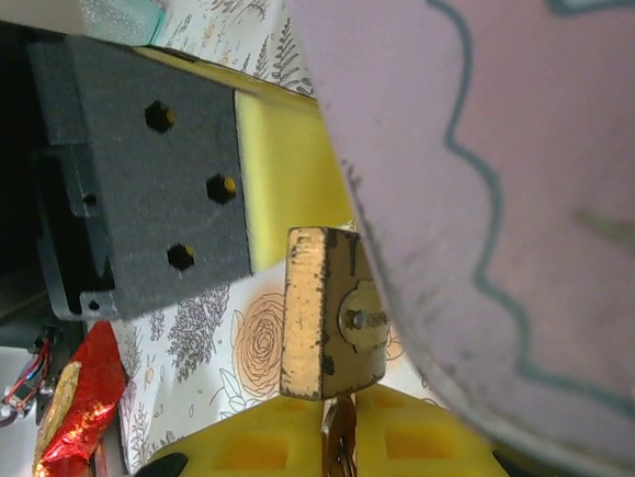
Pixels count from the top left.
What distance separates the point at [396, 393] from the camera? Give it in cm.
It's roughly 8.1 cm from the lens.
depth from camera for the point at [225, 464]
Give it in cm.
Estimated at 6.5 cm.
Would you say the point at [92, 427] sits under 30 cm away from the camera? Answer yes or no.
yes
Estimate the distance between the camera and the point at [257, 124]. Give it in cm.
That's 8.1 cm.
Give the depth of the point at [215, 454] relative to the camera. Give it in cm.
Close to 6.4 cm.
What is the range offset of the point at [57, 461] behind the point at [281, 315]? Give it in cm.
I'd say 8.5 cm.
